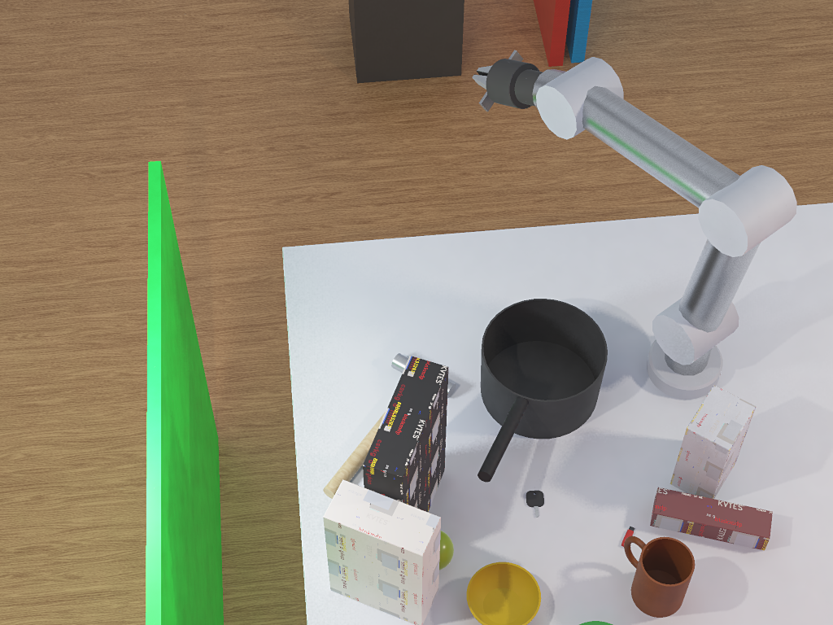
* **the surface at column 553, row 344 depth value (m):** 2.4
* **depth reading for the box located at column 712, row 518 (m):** 2.2
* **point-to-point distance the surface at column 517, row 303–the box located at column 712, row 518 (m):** 0.5
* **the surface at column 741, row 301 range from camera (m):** 2.5
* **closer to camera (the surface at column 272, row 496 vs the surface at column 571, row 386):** surface at column 571, row 386
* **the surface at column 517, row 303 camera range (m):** 2.3
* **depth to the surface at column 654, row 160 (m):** 2.1
